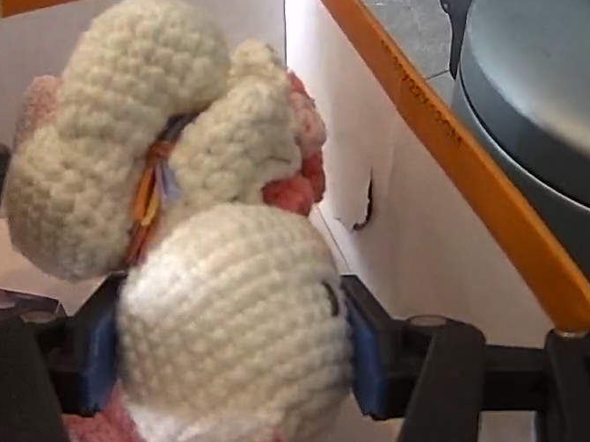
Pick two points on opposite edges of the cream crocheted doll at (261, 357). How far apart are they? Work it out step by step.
Physical size ≈ 4.2 cm
Endpoints: (117, 310), (350, 386)
Size in pixels = sqrt((350 - 117)^2 + (386 - 310)^2) = 245 px
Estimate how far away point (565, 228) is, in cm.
34.6
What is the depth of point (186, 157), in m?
0.117
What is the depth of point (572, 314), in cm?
11.3
